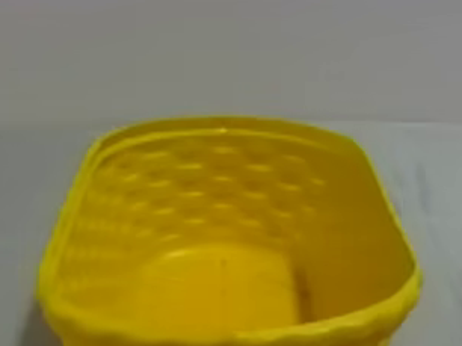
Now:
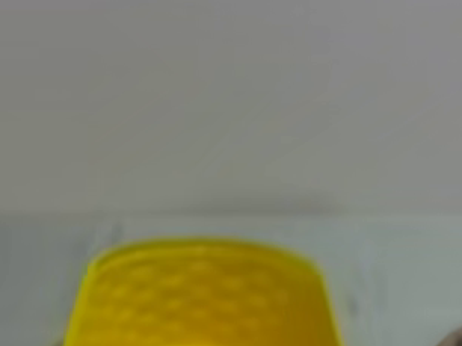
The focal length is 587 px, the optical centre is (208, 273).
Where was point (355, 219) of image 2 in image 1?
[391, 125]
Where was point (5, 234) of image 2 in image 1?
[9, 147]
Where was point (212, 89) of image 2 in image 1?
out of view
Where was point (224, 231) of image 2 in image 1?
hidden
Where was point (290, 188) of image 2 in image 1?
[320, 90]
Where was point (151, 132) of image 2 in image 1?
[167, 30]
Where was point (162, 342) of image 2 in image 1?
[181, 240]
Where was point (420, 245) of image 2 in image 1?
out of view
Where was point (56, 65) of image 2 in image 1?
out of view
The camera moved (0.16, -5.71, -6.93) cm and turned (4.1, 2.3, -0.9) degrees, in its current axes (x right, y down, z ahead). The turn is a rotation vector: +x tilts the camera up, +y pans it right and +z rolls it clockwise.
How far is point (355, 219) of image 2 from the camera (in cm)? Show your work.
In image 1: (391, 125)
Lens distortion: too large to triangulate
Depth ≈ 77.1 cm
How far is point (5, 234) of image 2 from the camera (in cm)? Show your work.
In image 1: (9, 147)
Lens distortion: too large to triangulate
Depth ≈ 72.5 cm
